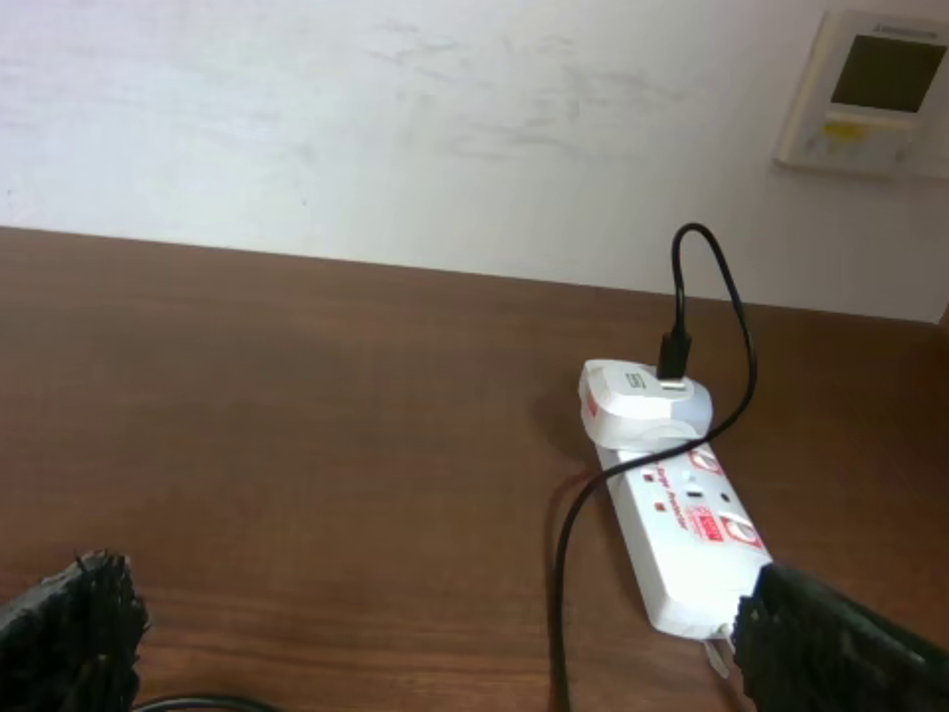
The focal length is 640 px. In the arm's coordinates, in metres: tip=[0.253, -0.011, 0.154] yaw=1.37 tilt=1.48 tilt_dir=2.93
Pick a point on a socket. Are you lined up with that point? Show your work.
Socket: pixel (687, 533)
Spot straight below the gripper: below the image
Offset right in the image ≈ 0.131 m
Offset up in the image ≈ 0.162 m
Image right, in the arm's axes = (cos(yaw), sin(yaw)) = (cos(1.37), sin(1.37)) = (0.199, 0.980)
Image up, in the arm's axes = (-sin(yaw), cos(yaw)) = (-0.980, 0.199)
Move = offset right * image right + offset up * image up = 0.131 * (0.199, 0.980) + 0.162 * (-0.980, 0.199) = (-0.133, 0.161) m
New position = tip + move = (0.253, -0.011) + (-0.133, 0.161) = (0.120, 0.150) m
Length of the move = sqrt((-0.133)^2 + 0.161^2) = 0.209 m
Lined up (within 0.02 m)? 0.209 >= 0.02, so no
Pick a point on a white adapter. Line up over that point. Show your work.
White adapter: pixel (641, 396)
Spot straight below the gripper: below the image
Offset right in the image ≈ 0.118 m
Offset up in the image ≈ 0.232 m
Image right, in the arm's axes = (cos(yaw), sin(yaw)) = (cos(1.37), sin(1.37)) = (0.199, 0.980)
Image up, in the arm's axes = (-sin(yaw), cos(yaw)) = (-0.980, 0.199)
Move = offset right * image right + offset up * image up = 0.118 * (0.199, 0.980) + 0.232 * (-0.980, 0.199) = (-0.204, 0.162) m
New position = tip + move = (0.253, -0.011) + (-0.204, 0.162) = (0.049, 0.151) m
Length of the move = sqrt((-0.204)^2 + 0.162^2) = 0.260 m
Lined up to begin with (within 0.02 m)? 0.260 >= 0.02, so no
